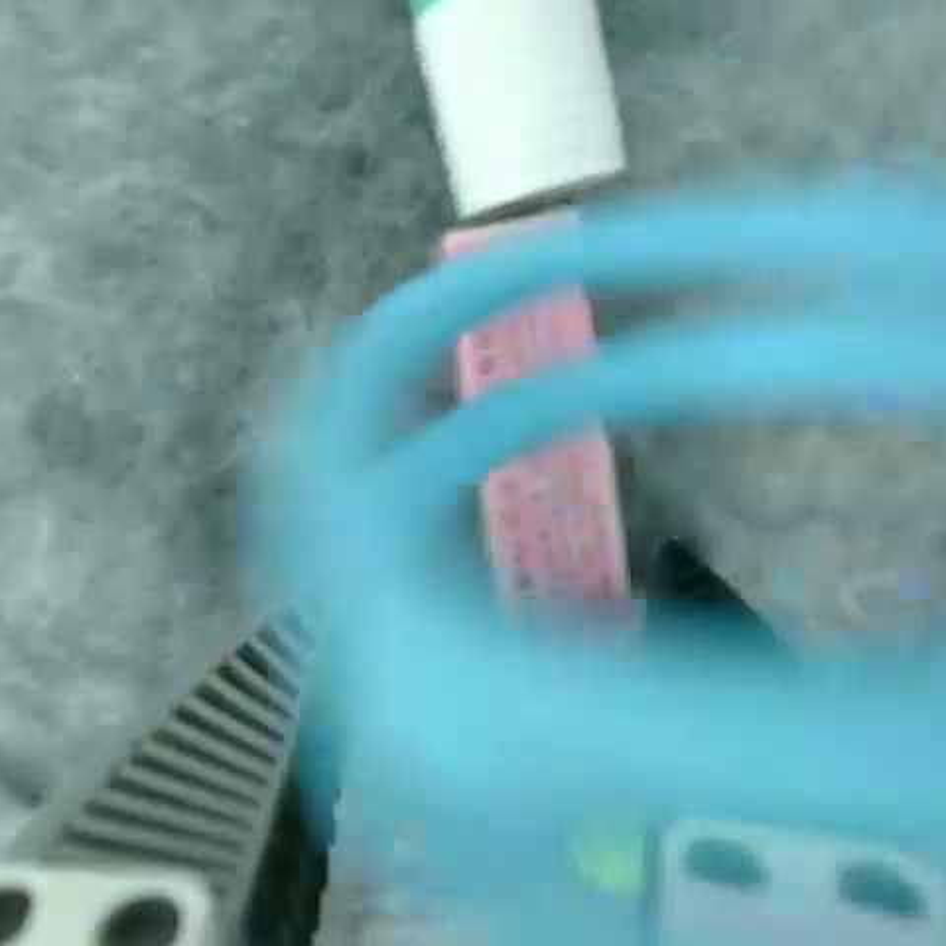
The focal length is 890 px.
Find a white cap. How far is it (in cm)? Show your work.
Pixel: (517, 69)
Opposite edges: (434, 110), (610, 74)
Size in the image = √((610 - 434)² + (110 - 74)²) = 180 px
True size ≈ 2.0 cm
Depth = focal length · true size / size in the image = 890 · 2.0 / 180 = 9.9 cm
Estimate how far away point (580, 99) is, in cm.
9.6
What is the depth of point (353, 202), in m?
0.111
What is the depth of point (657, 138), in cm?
11.2
